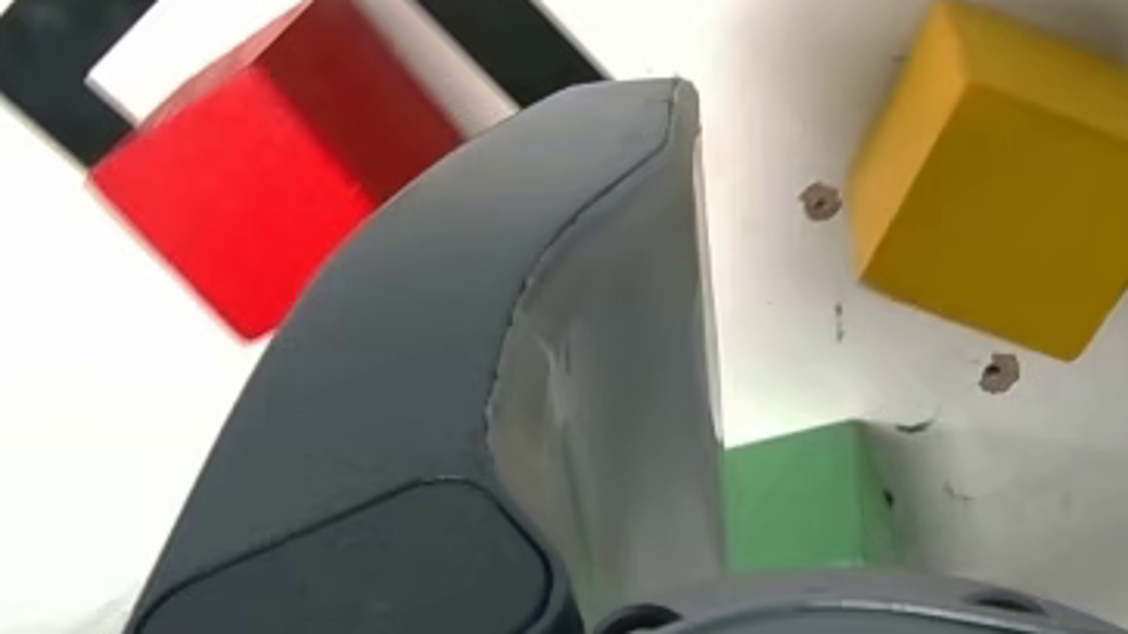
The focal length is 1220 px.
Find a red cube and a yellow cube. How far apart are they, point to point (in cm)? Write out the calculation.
Red cube: pixel (278, 153), depth ≈ 19.4 cm
Yellow cube: pixel (1023, 178), depth ≈ 18.5 cm
Offset in the image plane ≈ 11.7 cm
Depth offset = 19.4 - 18.5 = 0.9 cm
Straight-line distance = sqrt(offset in the image plane^2 + depth offset^2) = sqrt(11.7^2 + 0.9^2) = 11.7 cm
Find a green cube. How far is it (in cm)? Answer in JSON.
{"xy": [812, 495], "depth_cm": 24.6}
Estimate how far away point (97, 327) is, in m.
0.265
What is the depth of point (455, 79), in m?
0.229
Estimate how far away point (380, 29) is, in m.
0.225
